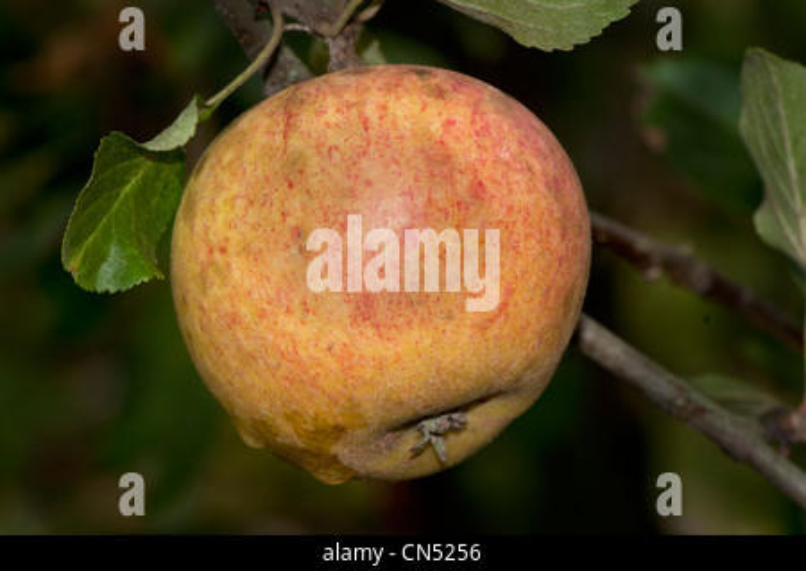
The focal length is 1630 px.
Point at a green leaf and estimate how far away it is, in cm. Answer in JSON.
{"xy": [122, 213], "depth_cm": 29.2}
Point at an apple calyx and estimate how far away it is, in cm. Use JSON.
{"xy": [439, 432], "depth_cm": 30.1}
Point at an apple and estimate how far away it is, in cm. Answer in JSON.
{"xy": [380, 269], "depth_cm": 26.9}
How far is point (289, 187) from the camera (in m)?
0.275
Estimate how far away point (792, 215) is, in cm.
36.3
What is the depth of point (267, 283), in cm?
27.5
